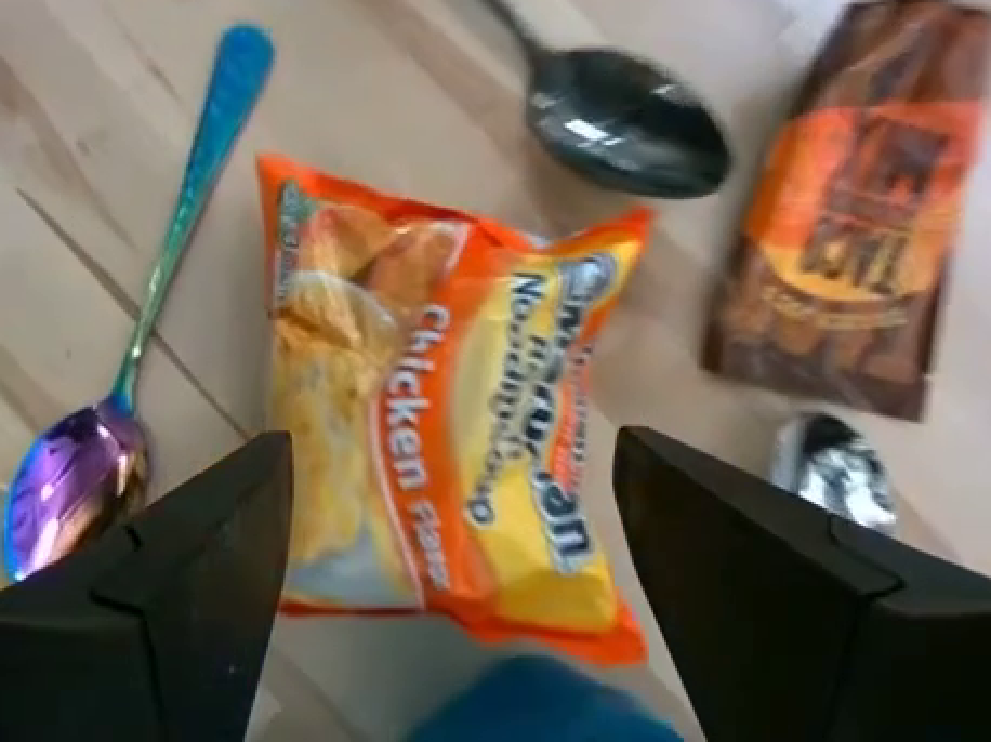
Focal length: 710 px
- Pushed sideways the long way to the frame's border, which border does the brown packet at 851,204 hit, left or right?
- left
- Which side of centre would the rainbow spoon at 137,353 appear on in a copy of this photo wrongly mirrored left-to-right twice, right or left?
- left
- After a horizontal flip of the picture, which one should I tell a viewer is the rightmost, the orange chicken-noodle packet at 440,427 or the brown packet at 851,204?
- the orange chicken-noodle packet
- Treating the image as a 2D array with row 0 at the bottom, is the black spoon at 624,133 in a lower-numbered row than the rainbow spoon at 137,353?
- no
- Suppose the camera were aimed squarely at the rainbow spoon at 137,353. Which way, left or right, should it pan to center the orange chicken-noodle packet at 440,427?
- right
